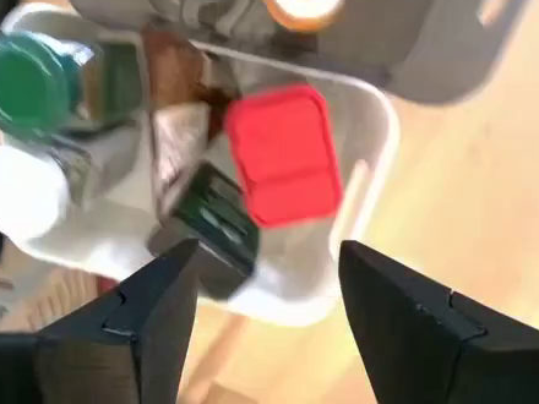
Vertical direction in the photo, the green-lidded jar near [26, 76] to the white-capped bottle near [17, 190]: down.
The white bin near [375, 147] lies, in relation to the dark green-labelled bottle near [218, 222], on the right side of it in the image.
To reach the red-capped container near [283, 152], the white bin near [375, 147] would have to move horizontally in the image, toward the left.
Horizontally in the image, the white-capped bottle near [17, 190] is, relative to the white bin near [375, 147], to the left.
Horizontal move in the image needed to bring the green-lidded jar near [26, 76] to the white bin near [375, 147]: right.
